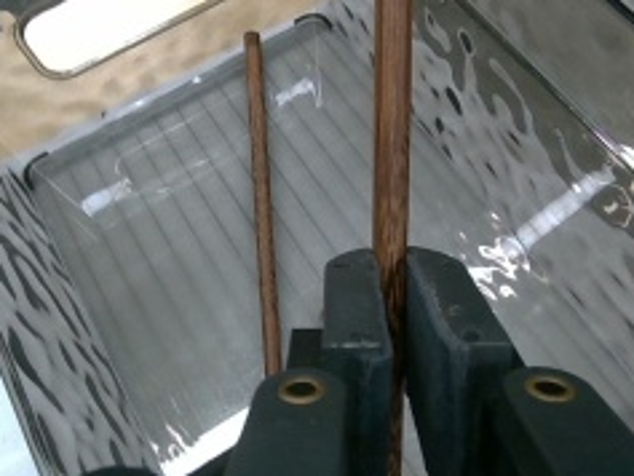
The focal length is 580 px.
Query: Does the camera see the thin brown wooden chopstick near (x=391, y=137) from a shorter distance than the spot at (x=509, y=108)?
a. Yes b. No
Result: a
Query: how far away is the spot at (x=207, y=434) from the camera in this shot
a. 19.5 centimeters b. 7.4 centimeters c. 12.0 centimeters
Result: a
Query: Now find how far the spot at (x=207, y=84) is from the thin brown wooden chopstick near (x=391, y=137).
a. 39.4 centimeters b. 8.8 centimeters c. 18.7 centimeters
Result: c
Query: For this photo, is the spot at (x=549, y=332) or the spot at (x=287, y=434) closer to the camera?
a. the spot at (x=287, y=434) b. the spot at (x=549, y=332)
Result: a
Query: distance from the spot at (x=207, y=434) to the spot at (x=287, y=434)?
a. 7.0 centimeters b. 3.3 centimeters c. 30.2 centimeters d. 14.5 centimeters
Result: d
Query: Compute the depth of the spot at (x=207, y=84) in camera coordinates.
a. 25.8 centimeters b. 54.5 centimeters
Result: a
